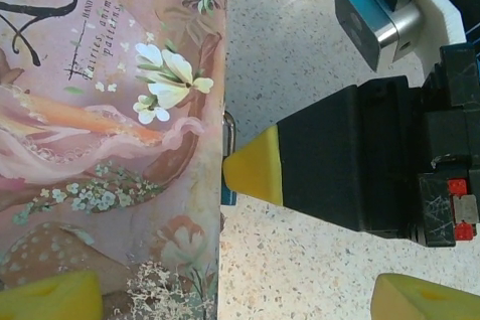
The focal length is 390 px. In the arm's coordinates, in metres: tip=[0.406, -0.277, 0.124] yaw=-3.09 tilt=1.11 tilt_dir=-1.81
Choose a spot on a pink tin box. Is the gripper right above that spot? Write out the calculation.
Pink tin box: at (59, 110)
Where the gripper would land: (185, 311)
Offset right in the picture ≈ -0.048 m
Offset up in the picture ≈ 0.053 m
Picture right, in the arm's axes = (cos(yaw), sin(yaw)) = (cos(-3.09), sin(-3.09)) = (-0.999, -0.052)
Picture up, in the arm's axes = (-sin(yaw), cos(yaw)) = (0.052, -0.999)
Move = offset right * picture right + offset up * picture up = -0.048 * (-0.999, -0.052) + 0.053 * (0.052, -0.999) = (0.051, -0.050) m
Goal = tip + move = (0.406, -0.277) + (0.051, -0.050) = (0.457, -0.327) m
Length of the move = sqrt(0.051^2 + (-0.050)^2) = 0.071 m
Lined up (within 0.02 m)? 0.071 >= 0.02, so no
